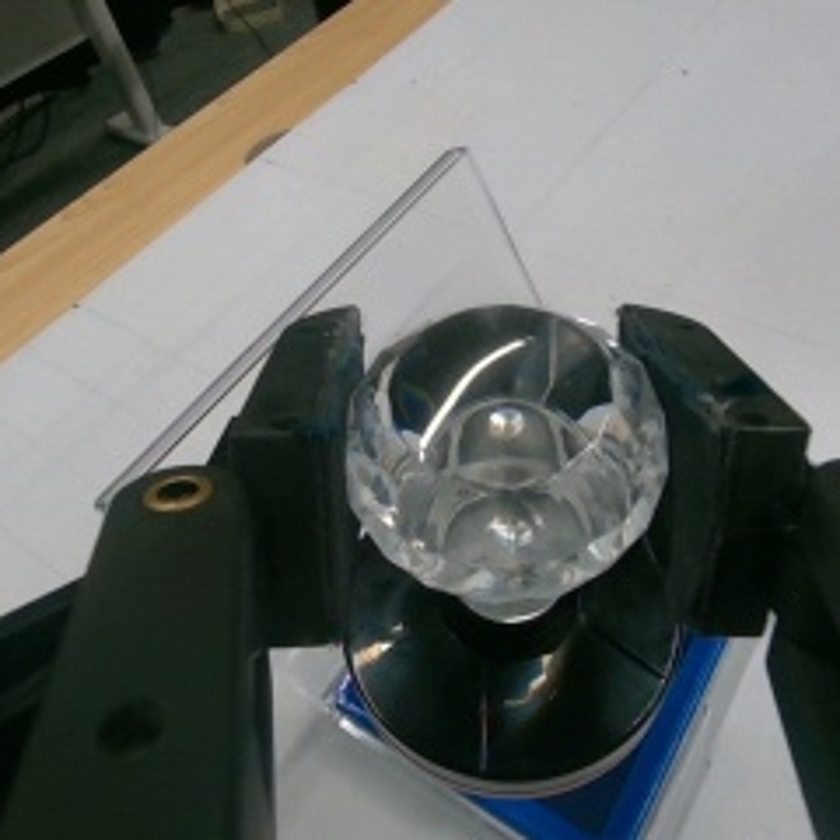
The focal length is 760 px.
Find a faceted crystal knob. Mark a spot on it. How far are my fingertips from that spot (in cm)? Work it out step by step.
Where the fingertips would meet: at (486, 388), depth: about 10.8 cm
Faceted crystal knob: at (505, 414), depth: about 9.0 cm
Ahead = object depth - fingertip depth = 9.0 - 10.8 = -1.8 cm
Right of the fingertips: about 0.2 cm
Down from the fingertips: about 0.4 cm
Straight-line distance = sqrt(ahead^2 + right^2 + down^2) = sqrt((-1.8)^2 + 0.2^2 + 0.4^2) = 1.9 cm
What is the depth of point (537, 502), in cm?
8.4
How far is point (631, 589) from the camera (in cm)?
10.6
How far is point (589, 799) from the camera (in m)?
0.180
